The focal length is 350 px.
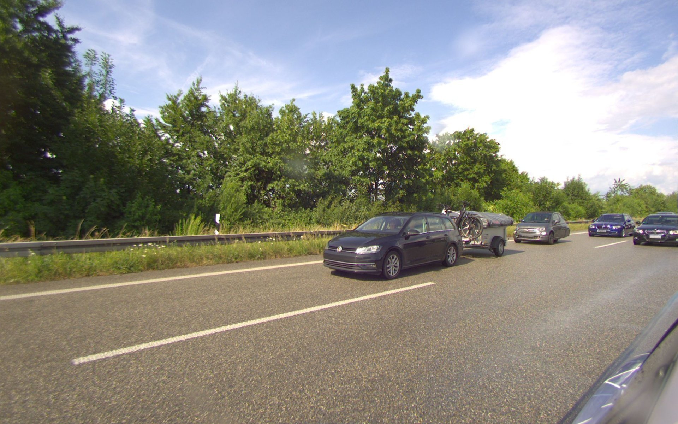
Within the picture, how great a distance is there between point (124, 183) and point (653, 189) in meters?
98.2

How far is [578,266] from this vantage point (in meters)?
9.23

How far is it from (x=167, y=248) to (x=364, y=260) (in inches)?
209

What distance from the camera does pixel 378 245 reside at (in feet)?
24.9

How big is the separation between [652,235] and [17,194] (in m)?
23.7

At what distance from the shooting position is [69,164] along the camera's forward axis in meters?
11.2

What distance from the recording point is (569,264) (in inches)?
376

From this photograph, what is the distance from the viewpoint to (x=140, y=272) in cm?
830

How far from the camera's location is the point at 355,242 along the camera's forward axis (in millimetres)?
7623

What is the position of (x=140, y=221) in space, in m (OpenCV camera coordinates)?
(-6.16, 0.42, 11.11)

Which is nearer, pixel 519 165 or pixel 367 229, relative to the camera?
pixel 367 229

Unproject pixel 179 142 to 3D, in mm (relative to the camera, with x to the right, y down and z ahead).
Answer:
(-9416, -3806, 21321)

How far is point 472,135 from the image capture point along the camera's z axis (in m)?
34.7

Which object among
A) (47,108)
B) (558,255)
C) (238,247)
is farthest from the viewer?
(47,108)

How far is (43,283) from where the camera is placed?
691 centimetres

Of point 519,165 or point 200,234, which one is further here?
point 519,165

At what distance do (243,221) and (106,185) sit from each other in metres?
4.79

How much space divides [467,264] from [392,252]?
10.0 feet

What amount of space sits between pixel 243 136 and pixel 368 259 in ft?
43.3

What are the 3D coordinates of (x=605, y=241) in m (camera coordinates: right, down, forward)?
(12.85, 1.55, 16.66)

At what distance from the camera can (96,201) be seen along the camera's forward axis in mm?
10233

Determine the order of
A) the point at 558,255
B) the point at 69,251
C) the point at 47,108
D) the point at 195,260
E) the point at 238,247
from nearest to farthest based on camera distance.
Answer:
the point at 69,251 → the point at 195,260 → the point at 238,247 → the point at 558,255 → the point at 47,108
